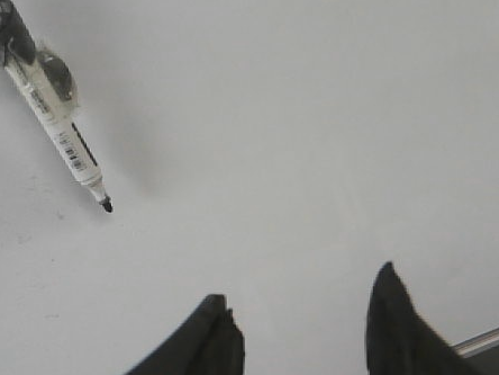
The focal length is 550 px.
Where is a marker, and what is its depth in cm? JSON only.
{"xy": [42, 79], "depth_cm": 28.5}
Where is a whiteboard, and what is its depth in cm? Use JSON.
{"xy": [297, 125], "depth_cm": 36.1}
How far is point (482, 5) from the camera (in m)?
0.368
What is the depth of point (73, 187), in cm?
33.3
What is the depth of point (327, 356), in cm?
44.8
